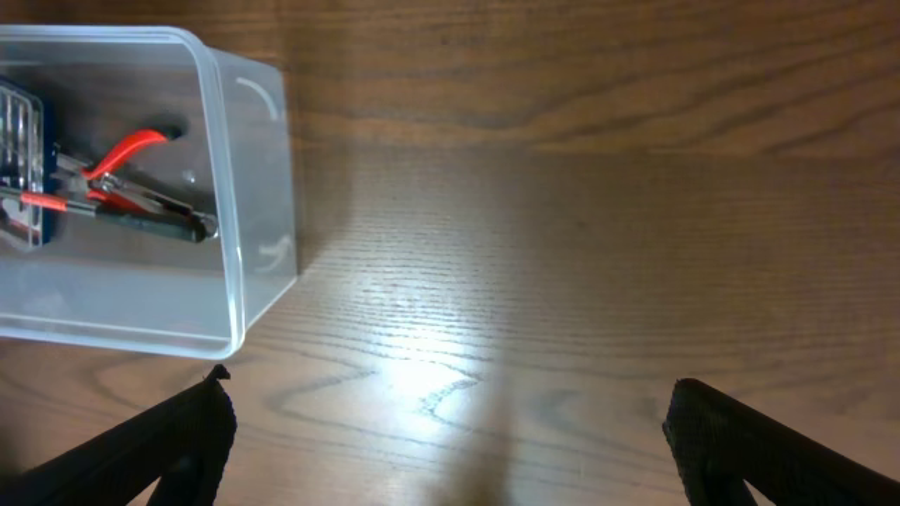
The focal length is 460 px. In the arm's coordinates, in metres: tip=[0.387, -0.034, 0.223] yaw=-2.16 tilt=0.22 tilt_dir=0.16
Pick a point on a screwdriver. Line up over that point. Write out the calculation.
Screwdriver: at (170, 225)
Where the gripper would land: (497, 212)
Offset right in the image ~ -0.246 m
Offset up in the image ~ -0.017 m
Image right, in the arm's axes = (cos(yaw), sin(yaw)) = (cos(-2.16), sin(-2.16)) = (-0.556, -0.831)
Image up, in the arm's axes = (-sin(yaw), cos(yaw)) = (0.831, -0.556)
Move = offset right * image right + offset up * image up = -0.246 * (-0.556, -0.831) + (-0.017) * (0.831, -0.556) = (0.123, 0.214) m
Goal = tip + move = (0.387, -0.034) + (0.123, 0.214) = (0.510, 0.180) m
Length of the move = sqrt(0.123**2 + 0.214**2) = 0.247 m
Lined up already (within 0.02 m)? 0.247 >= 0.02, so no
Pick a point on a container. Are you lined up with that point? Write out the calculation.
Container: at (120, 288)
Where the gripper would land: (497, 212)
Offset right in the image ~ -0.291 m
Offset up in the image ~ -0.067 m
Image right, in the arm's axes = (cos(yaw), sin(yaw)) = (cos(-2.16), sin(-2.16)) = (-0.556, -0.831)
Image up, in the arm's axes = (-sin(yaw), cos(yaw)) = (0.831, -0.556)
Move = offset right * image right + offset up * image up = -0.291 * (-0.556, -0.831) + (-0.067) * (0.831, -0.556) = (0.106, 0.279) m
Goal = tip + move = (0.387, -0.034) + (0.106, 0.279) = (0.493, 0.245) m
Length of the move = sqrt(0.106**2 + 0.279**2) = 0.298 m
Lined up (within 0.02 m)? 0.298 >= 0.02, so no
